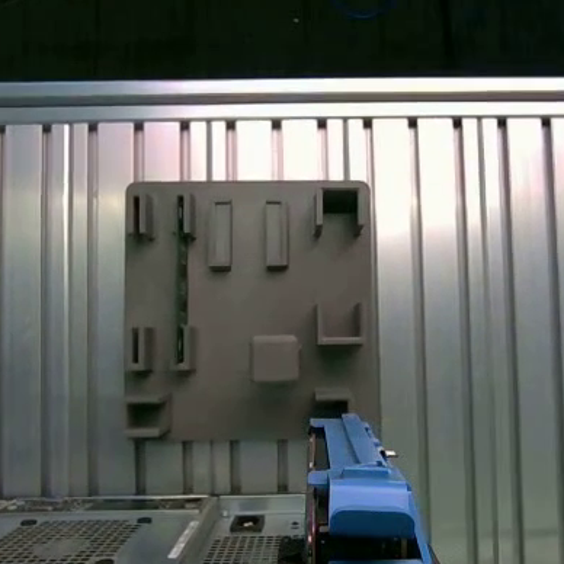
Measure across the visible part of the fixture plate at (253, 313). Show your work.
True size ≈ 21.5 cm
Edges: (249, 182), (252, 439)
Size in pixels = √((252 - 249)² + (439 - 182)²) = 257 px
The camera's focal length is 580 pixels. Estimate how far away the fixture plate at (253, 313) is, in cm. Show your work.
Distance = focal length × true size / size in pixels = 580 × 21.5 / 257 = 48.5 cm
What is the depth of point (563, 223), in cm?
50.3
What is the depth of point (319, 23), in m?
1.342
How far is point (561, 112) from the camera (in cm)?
50.6
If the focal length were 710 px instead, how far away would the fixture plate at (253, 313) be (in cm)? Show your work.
Distance = focal length × true size / size in pixels = 710 × 21.5 / 257 = 59.4 cm
